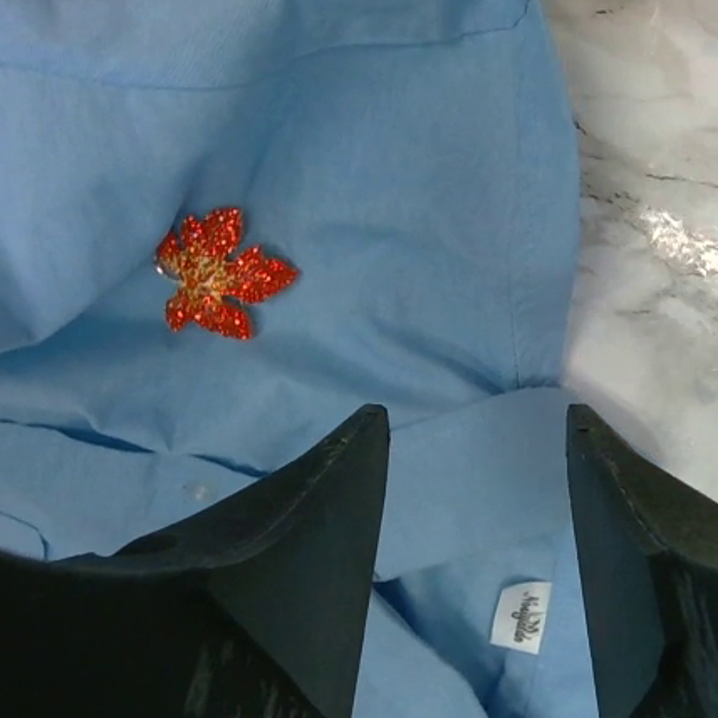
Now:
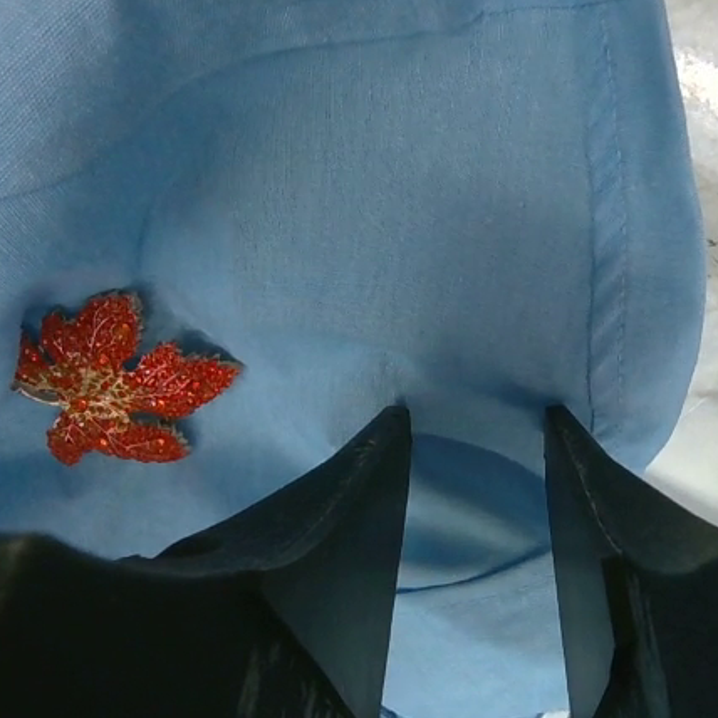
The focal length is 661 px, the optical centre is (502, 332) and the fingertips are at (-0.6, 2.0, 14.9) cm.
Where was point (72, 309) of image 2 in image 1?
[202, 216]
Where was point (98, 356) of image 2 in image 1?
[211, 248]
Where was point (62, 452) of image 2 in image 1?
[173, 318]
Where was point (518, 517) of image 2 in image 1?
[466, 374]
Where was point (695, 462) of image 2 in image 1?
[616, 372]
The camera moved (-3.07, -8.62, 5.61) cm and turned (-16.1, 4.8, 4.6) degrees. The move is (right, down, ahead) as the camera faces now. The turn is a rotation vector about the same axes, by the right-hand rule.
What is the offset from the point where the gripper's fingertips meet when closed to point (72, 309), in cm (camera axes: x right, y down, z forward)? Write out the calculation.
In image 1: (202, 216)
Lens distortion: small
Without the rotation = (202, 216) rotated by (16.1, -4.8, -4.6) degrees = (82, 30)
Parallax in y = 30 - 309 = -279 px
Pixels from centre = 30 - 332 = -302 px
Depth = (focal length · move down - pixels from centre · move ahead) / parallax = (661 · (-8.62) - (-302) · 5.61) / (-279) = (-5697.82 - (-1694.22)) / (-279) = -4003.6 / (-279) = 14.3 cm
Right of the camera = (x - centre x) · depth / focal length = (72 - 502) · 14.3 / 661 = -9.3 cm
Down from the camera = (y - centre y) · depth / focal length = (309 - 332) · 14.3 / 661 = -0.5 cm
Offset = (right, down, depth) - fingertips = (-9.3, -0.5, 14.3) - (-0.6, 2.0, 14.9) = (-8.7, -2.5, -0.6) cm
Between the fingers? no
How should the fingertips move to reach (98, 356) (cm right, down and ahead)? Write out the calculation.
In image 1: (211, 248)
Lens distortion: small
Without the rotation = (211, 248) rotated by (16.1, -4.8, -4.6) degrees = (101, 68)
Parallax in y = 68 - 356 = -288 px
Pixels from centre = 68 - 332 = -264 px
Depth = (focal length · move down - pixels from centre · move ahead) / parallax = (661 · (-8.62) - (-264) · 5.61) / (-288) = (-5697.82 - (-1481.04)) / (-288) = -4216.78 / (-288) = 14.6 cm
Right of the camera = (x - centre x) · depth / focal length = (98 - 502) · 14.6 / 661 = -8.9 cm
Down from the camera = (y - centre y) · depth / focal length = (356 - 332) · 14.6 / 661 = 0.5 cm
Offset = (right, down, depth) - fingertips = (-8.9, 0.5, 14.6) - (-0.6, 2.0, 14.9) = (-8.3, -1.5, -0.3) cm
Between the fingers? no
